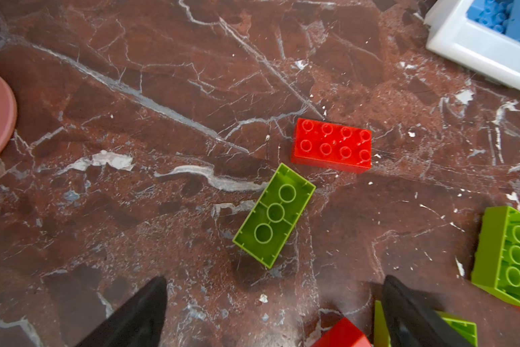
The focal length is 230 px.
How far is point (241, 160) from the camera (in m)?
0.192
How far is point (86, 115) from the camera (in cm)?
18.8
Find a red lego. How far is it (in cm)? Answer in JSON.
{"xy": [329, 145], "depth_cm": 17.8}
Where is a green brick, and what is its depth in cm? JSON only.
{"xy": [264, 232], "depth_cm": 16.2}
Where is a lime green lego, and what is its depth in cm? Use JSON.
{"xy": [505, 273], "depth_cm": 17.1}
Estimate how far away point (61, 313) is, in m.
0.154
